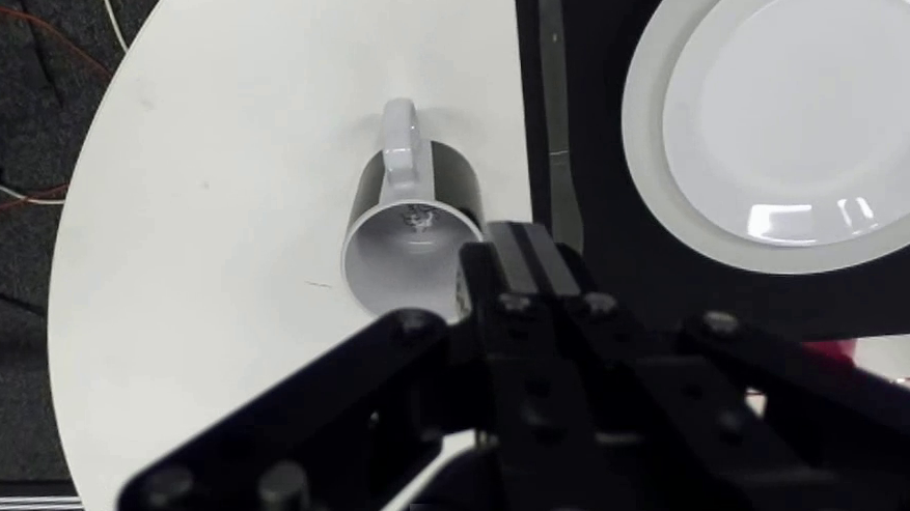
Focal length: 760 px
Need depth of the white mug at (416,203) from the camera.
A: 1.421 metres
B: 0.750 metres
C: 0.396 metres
C: 0.396 metres

